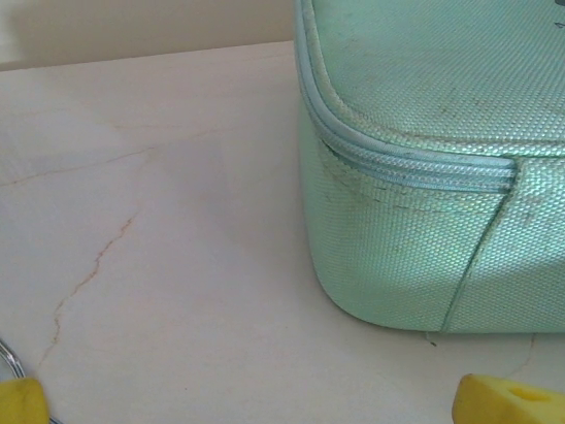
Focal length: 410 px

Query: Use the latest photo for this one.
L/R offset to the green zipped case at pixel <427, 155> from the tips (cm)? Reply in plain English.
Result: I need to move sideways to line up with the green zipped case at pixel <427, 155>, and the move is 5.1 cm right.
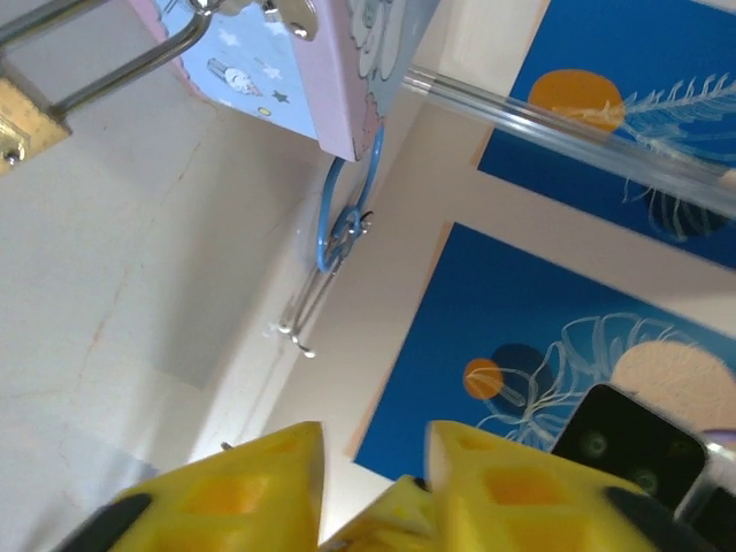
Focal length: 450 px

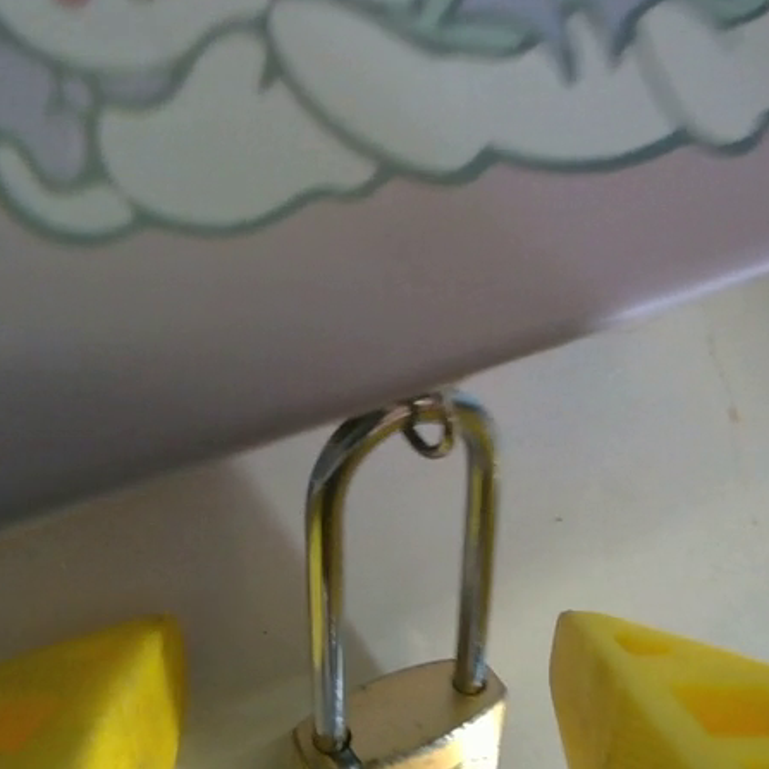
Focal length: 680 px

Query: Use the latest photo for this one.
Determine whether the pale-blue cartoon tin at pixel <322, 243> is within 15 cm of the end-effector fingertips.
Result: Yes.
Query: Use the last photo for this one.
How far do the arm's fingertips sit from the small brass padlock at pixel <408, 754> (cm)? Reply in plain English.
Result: The small brass padlock at pixel <408, 754> is located 1.4 cm from the end effector's fingertips.
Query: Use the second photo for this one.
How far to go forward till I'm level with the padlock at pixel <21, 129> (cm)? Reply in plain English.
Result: The forward distance from the fingertips along the gripper's pointing direction to the padlock at pixel <21, 129> is 3.6 cm.
